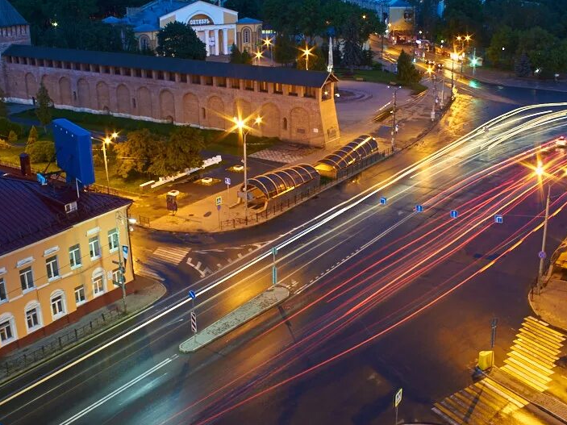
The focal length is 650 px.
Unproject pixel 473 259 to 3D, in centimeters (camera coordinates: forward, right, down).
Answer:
(4051, 1192, 294)

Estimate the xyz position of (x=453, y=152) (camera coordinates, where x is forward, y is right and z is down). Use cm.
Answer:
(6427, 1707, -599)

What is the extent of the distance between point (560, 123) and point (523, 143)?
470 inches

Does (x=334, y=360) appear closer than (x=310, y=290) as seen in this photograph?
Yes

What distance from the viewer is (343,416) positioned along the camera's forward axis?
2659cm

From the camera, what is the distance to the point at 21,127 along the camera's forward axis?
74.2m

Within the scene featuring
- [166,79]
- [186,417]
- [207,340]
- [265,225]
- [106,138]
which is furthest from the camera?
[166,79]

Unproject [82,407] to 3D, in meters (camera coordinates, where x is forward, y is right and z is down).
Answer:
(27.62, -8.42, 8.18)

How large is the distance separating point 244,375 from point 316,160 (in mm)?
35000

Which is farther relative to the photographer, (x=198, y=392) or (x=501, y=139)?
(x=501, y=139)

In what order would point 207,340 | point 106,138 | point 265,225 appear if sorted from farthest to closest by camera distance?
point 106,138 > point 265,225 > point 207,340

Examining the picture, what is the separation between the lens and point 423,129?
73.6 m

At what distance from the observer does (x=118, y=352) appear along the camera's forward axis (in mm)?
31657

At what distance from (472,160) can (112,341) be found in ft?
133

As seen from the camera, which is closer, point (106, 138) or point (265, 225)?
point (265, 225)

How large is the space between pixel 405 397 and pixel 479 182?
30882 mm

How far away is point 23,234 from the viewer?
3216 cm

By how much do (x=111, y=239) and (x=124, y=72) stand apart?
47.6 metres

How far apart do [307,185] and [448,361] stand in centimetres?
2543

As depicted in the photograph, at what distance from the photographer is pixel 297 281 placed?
38026 mm

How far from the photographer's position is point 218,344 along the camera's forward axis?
31.8 meters

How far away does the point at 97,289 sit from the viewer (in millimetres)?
36161

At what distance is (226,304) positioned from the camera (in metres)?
35.7
